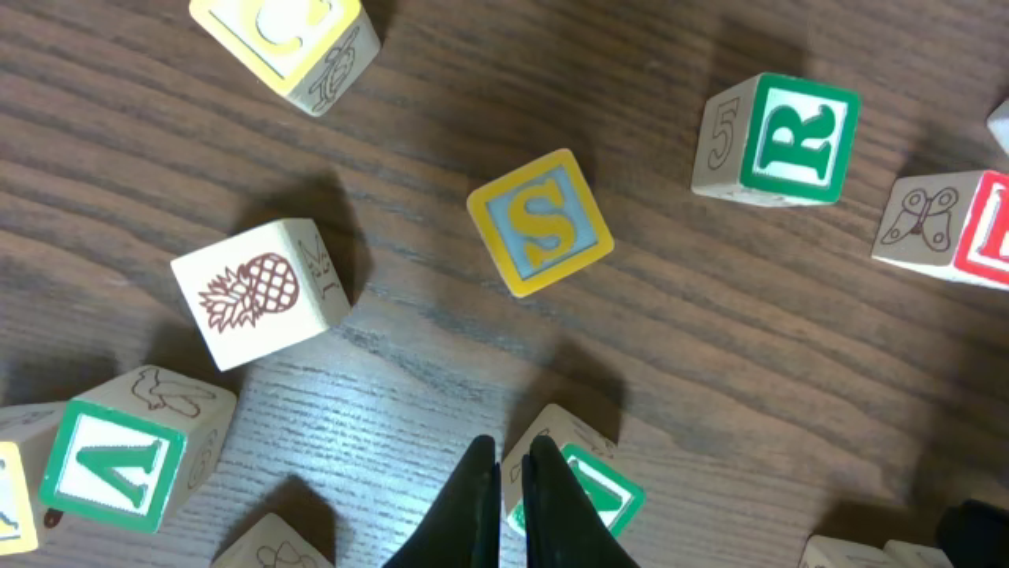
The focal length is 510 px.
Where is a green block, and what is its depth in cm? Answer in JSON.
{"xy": [117, 452], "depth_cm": 12.9}
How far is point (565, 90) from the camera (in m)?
0.157
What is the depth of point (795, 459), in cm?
18.0
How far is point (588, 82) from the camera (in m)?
0.158
